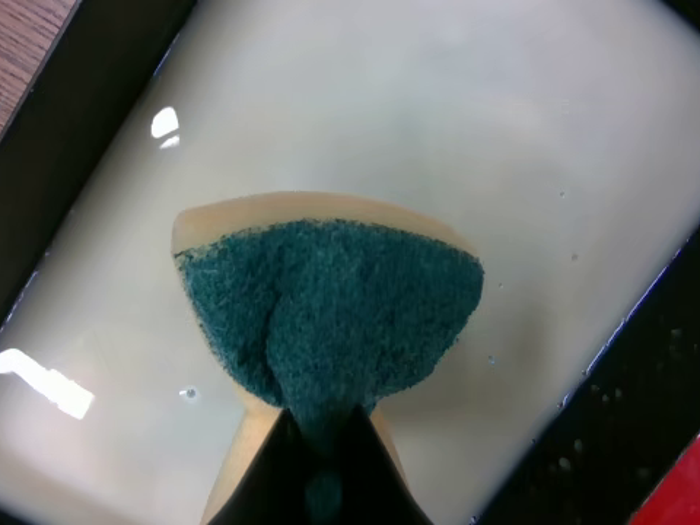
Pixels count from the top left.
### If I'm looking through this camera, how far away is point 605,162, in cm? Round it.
Somewhere near 16 centimeters.

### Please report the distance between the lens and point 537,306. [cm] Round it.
I'd estimate 16 centimeters.

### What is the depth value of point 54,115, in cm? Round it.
Somewhere near 11 centimeters.

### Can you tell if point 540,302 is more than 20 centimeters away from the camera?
No.

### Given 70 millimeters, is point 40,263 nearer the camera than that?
No.

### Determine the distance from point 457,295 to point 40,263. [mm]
About 126 millimeters.

